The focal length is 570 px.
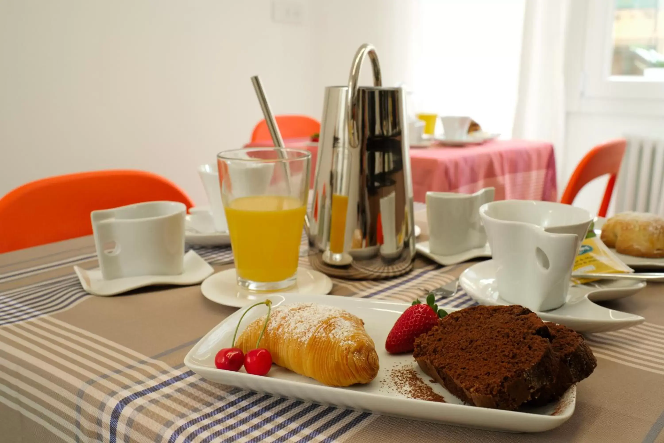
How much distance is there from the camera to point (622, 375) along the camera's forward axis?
19.2 inches

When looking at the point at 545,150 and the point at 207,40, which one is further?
the point at 207,40

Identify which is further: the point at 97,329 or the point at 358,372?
the point at 97,329

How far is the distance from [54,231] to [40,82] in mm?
1393

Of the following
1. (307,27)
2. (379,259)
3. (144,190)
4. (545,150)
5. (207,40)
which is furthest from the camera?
(307,27)

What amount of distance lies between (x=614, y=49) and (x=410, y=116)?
1087 millimetres

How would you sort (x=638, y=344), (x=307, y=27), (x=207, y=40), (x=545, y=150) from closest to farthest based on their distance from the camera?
(x=638, y=344), (x=545, y=150), (x=207, y=40), (x=307, y=27)

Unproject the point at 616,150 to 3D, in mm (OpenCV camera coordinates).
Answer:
(904, -226, 1822)

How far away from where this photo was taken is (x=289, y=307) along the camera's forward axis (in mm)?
513

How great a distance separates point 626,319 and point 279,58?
2929mm

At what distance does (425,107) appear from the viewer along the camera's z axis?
318cm

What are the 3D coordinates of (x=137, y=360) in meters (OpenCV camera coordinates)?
(-0.17, 0.12, 0.51)

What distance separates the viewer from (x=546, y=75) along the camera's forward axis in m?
2.67

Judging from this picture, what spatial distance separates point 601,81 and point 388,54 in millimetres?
1108

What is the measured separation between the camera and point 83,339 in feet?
1.83

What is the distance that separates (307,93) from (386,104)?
112 inches

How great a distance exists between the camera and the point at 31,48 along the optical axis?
2.18 metres

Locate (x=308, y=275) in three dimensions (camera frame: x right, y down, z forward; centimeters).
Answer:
(-3, 7, 73)

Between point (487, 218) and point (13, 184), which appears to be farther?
point (13, 184)

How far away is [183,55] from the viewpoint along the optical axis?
8.91ft

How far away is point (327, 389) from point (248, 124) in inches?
109

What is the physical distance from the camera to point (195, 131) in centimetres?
283

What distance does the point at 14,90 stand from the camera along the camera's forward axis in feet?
7.10
